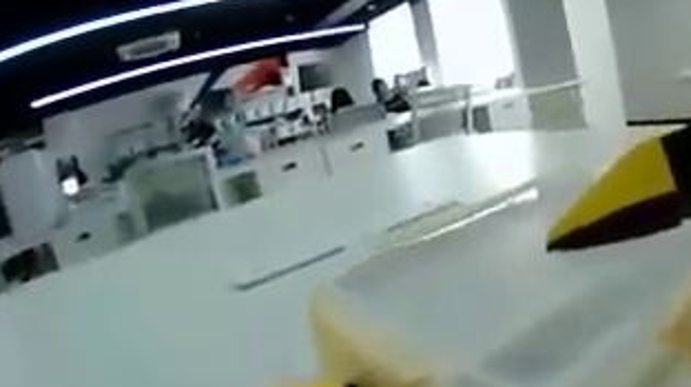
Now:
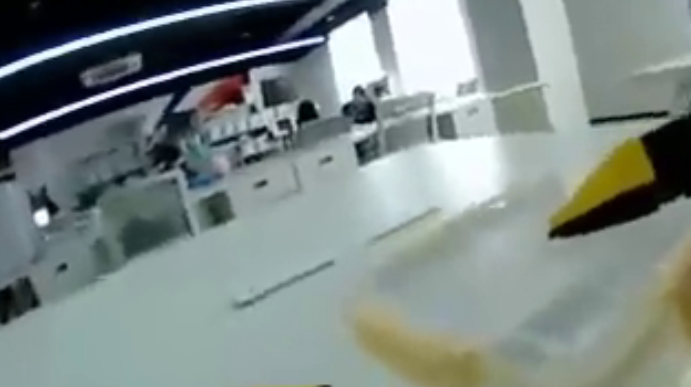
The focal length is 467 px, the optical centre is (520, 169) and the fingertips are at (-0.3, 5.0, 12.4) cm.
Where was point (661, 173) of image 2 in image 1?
[682, 182]
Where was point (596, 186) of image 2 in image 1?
[606, 194]
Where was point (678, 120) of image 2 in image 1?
out of view
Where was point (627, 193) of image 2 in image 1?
[644, 204]
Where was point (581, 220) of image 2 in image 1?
[587, 231]
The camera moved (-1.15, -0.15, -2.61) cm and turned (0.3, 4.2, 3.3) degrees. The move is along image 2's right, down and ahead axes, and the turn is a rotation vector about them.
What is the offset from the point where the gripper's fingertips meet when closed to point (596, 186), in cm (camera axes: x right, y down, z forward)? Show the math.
In image 1: (606, 194)
Lens distortion: small
Without the rotation = (606, 194) rotated by (-0.3, -4.2, -3.3) degrees = (572, 192)
Shift in x = 572 - 596 = -24 px
Pixels from centre = 572 - 520 = 52 px
Depth = (focal length * move right - pixels from centre * move ahead) / shift = (467 * (-1.15) - 52 * (-2.61)) / (-24) = (-537.05 - (-135.72)) / (-24) = -401.33 / (-24) = 16.7 cm
Right of the camera = (x - centre x) * depth / focal length = (596 - 520) * 16.7 / 467 = 2.7 cm
Down from the camera = (y - centre y) * depth / focal length = (186 - 169) * 16.7 / 467 = 0.6 cm
Offset = (right, down, depth) - fingertips = (2.7, 0.6, 16.7) - (-0.3, 5.0, 12.4) = (3.0, -4.4, 4.3) cm
Would closing now pinch that exact spot? no
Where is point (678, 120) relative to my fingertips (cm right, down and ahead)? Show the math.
In image 1: out of view, so can't triangulate
Depth by eye: about 17.3 cm
Right of the camera: about 6.2 cm
Down from the camera: about -1.9 cm
Offset = (right, down, depth) - fingertips = (6.2, -1.9, 17.3) - (-0.3, 5.0, 12.4) = (6.5, -6.9, 4.9) cm
Would closing now pinch that exact spot? no
